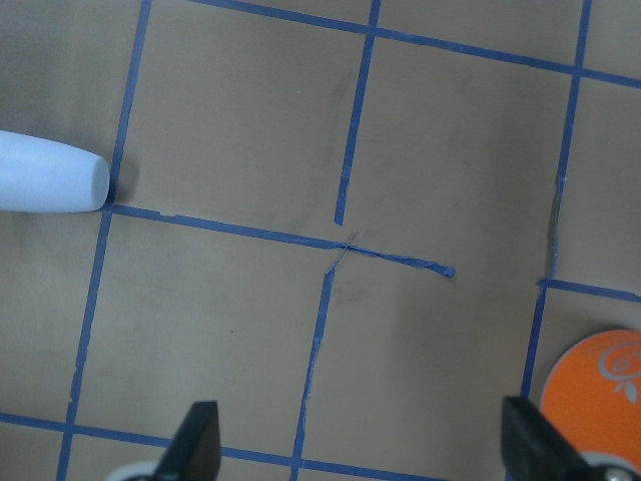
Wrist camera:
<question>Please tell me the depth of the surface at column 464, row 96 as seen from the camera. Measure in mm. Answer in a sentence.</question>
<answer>The surface at column 464, row 96 appears at a camera distance of 522mm.</answer>
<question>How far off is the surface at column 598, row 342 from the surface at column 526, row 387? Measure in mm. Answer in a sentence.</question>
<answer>The surface at column 526, row 387 and the surface at column 598, row 342 are 94mm apart.</answer>
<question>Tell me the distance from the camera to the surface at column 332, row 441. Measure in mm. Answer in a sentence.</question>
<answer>Measured from the camera, the surface at column 332, row 441 is 516mm away.</answer>
